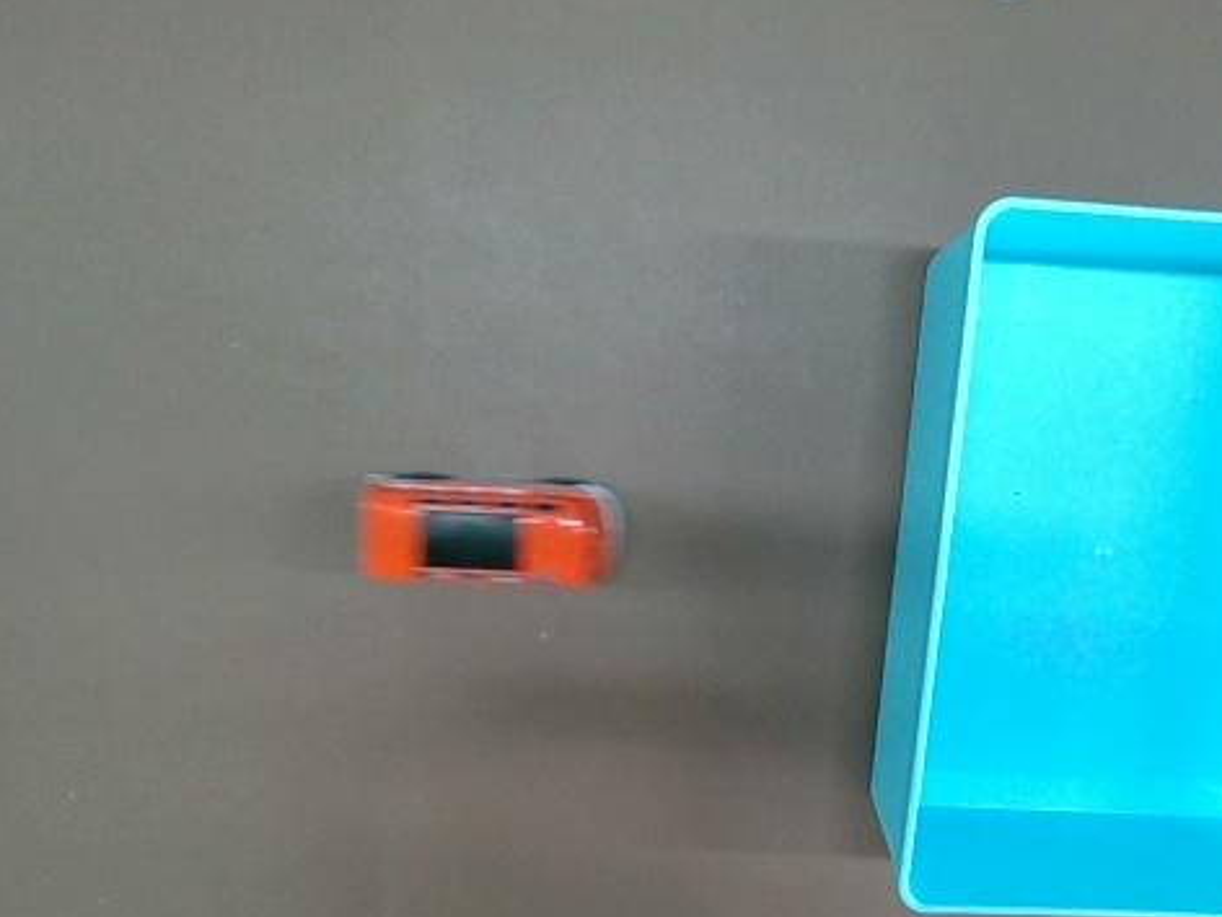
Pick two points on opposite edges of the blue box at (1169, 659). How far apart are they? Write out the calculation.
Physical size ≈ 31.9 cm
Edges: (1154, 914), (1198, 214)
Apparent size = √((1198 - 1154)² + (914 - 214)²) = 701 px
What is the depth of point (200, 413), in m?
0.518
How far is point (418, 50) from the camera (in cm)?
48.2
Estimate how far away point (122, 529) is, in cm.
53.0
